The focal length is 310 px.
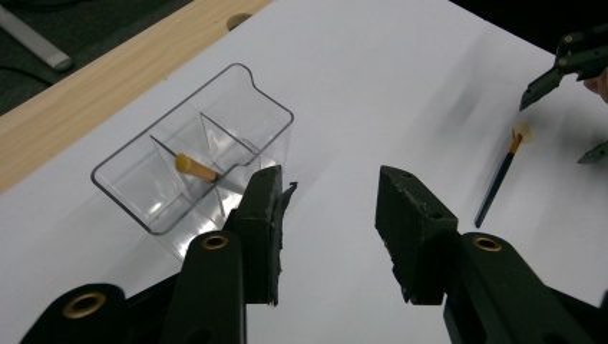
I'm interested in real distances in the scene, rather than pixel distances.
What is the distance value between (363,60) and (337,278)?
0.276 metres

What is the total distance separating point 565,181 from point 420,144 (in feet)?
0.573

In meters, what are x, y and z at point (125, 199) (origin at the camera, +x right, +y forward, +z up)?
(-0.128, 0.222, -0.020)

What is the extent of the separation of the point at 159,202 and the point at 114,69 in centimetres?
21.2

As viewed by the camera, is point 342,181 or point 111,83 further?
point 111,83

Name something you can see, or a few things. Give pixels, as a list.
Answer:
- clear box (194,161)

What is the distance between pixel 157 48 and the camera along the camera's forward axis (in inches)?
15.63

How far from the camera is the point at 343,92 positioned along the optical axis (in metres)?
0.374

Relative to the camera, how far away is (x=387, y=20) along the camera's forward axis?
0.448 metres

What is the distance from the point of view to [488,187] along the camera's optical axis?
0.338 metres

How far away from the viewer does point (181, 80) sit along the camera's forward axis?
35.1 centimetres

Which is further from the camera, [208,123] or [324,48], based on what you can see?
[324,48]

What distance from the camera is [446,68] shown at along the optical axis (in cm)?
42.0

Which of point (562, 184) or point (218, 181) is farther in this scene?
point (562, 184)

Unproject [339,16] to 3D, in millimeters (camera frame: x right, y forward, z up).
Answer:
(49, 437, 220)

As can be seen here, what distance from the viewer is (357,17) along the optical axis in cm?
44.2

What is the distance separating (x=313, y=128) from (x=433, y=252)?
0.277 meters

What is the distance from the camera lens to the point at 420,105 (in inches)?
15.00
